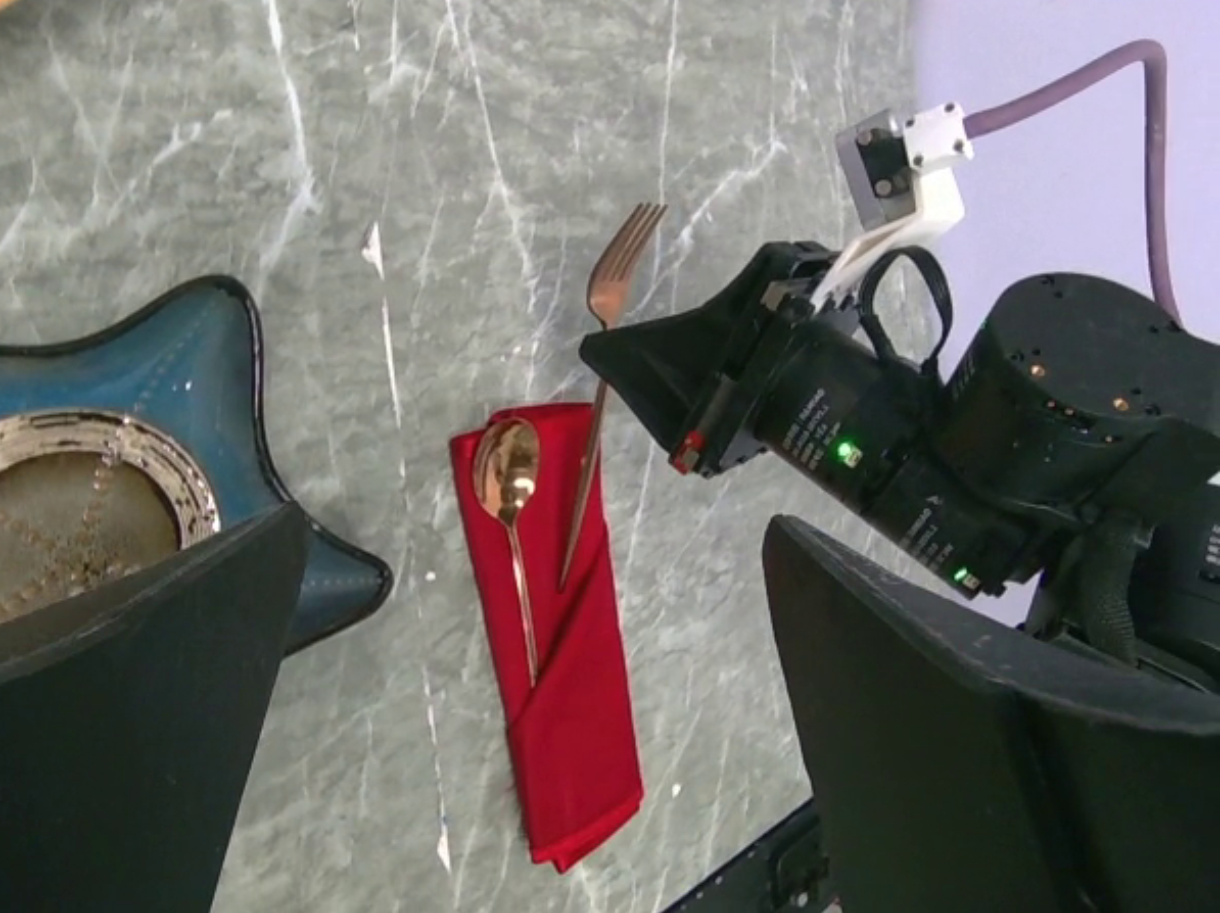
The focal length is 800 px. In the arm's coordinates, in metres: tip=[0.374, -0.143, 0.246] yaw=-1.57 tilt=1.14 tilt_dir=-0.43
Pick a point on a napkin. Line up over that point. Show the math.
Napkin: at (573, 744)
Going straight down, the gripper lands at: (175, 509)
Gap right in the picture: about 0.209 m
Gap up in the picture: about -0.128 m
Picture right, in the arm's axes = (cos(yaw), sin(yaw)) = (cos(-1.57), sin(-1.57)) = (0.001, -1.000)
Picture up, in the arm's axes = (-sin(yaw), cos(yaw)) = (1.000, 0.001)
Move = gap right * picture right + gap up * picture up = 0.209 * (0.001, -1.000) + (-0.128) * (1.000, 0.001) = (-0.128, -0.209) m
Goal = tip + move = (0.374, -0.143) + (-0.128, -0.209) = (0.246, -0.352) m
Distance to move = sqrt((-0.128)^2 + (-0.209)^2) = 0.245 m
Lined up before the move (within 0.02 m)? 0.245 >= 0.02, so no
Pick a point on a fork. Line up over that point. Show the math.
Fork: at (610, 282)
Going straight down, the gripper lands at: (175, 509)
Gap right in the picture: about 0.183 m
Gap up in the picture: about 0.114 m
Picture right, in the arm's axes = (cos(yaw), sin(yaw)) = (cos(-1.57), sin(-1.57)) = (0.001, -1.000)
Picture up, in the arm's axes = (-sin(yaw), cos(yaw)) = (1.000, 0.001)
Move = gap right * picture right + gap up * picture up = 0.183 * (0.001, -1.000) + 0.114 * (1.000, 0.001) = (0.114, -0.183) m
Goal = tip + move = (0.374, -0.143) + (0.114, -0.183) = (0.488, -0.326) m
Distance to move = sqrt(0.114^2 + (-0.183)^2) = 0.216 m
Lined up before the move (within 0.02 m)? 0.216 >= 0.02, so no
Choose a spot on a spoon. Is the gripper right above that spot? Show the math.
Spoon: at (505, 476)
Going straight down, the gripper lands at: (175, 509)
Gap right in the picture: about 0.151 m
Gap up in the picture: about 0.017 m
Picture right, in the arm's axes = (cos(yaw), sin(yaw)) = (cos(-1.57), sin(-1.57)) = (0.001, -1.000)
Picture up, in the arm's axes = (-sin(yaw), cos(yaw)) = (1.000, 0.001)
Move = gap right * picture right + gap up * picture up = 0.151 * (0.001, -1.000) + 0.017 * (1.000, 0.001) = (0.017, -0.151) m
Goal = tip + move = (0.374, -0.143) + (0.017, -0.151) = (0.391, -0.294) m
Distance to move = sqrt(0.017^2 + (-0.151)^2) = 0.152 m
Lined up (within 0.02 m)? 0.152 >= 0.02, so no
